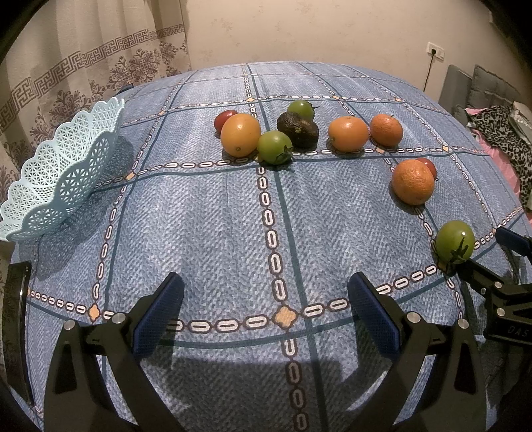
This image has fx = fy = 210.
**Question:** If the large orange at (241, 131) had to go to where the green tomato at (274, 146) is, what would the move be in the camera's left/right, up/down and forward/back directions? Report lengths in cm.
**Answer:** Right by 2.6 centimeters, then down by 1.4 centimeters, then back by 0.1 centimeters.

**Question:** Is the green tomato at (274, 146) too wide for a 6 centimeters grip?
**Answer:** No.

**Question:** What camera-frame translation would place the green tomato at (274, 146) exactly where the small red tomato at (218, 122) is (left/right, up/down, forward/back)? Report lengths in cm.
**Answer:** Left by 5.2 centimeters, then up by 3.9 centimeters, then forward by 3.0 centimeters.

